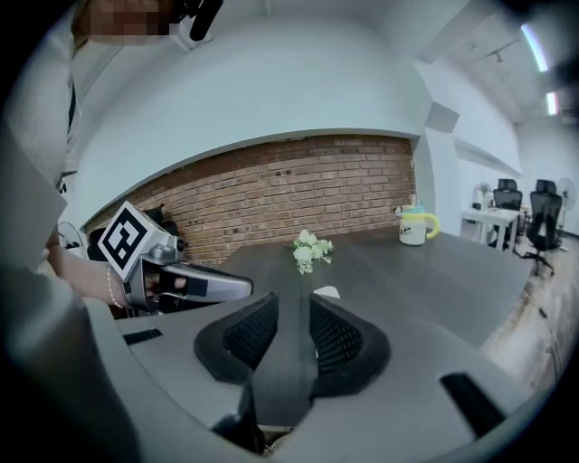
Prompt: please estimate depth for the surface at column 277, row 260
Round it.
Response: ~0.57m

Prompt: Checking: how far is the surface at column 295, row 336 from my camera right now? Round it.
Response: ~0.21m

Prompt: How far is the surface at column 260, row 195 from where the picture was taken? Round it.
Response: ~0.93m

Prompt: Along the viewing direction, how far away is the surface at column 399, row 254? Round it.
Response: ~0.43m

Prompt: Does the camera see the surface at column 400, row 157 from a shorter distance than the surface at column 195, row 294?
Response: nope

